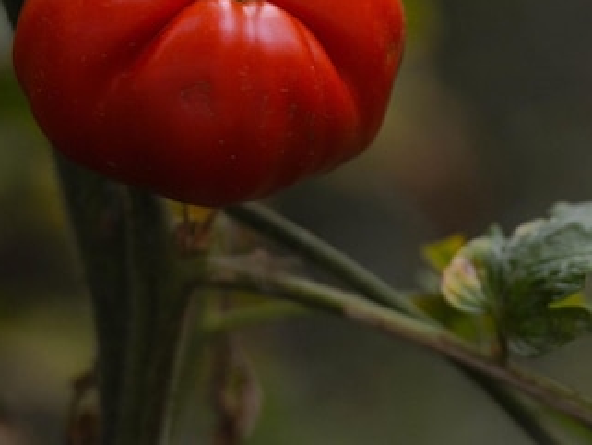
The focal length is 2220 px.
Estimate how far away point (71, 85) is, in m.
0.509
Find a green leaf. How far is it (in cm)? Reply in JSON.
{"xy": [567, 261], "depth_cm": 59.3}
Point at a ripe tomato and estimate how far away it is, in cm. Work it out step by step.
Pixel: (205, 61)
Endpoints: (13, 50), (397, 69)
Span in the image = √((397 - 13)² + (69 - 50)²) = 384 px
True span ≈ 8.9 cm
Depth = focal length · true span / span in the image = 2220 · 8.9 / 384 = 51.5 cm
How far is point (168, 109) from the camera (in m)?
0.504
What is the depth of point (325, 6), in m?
0.527
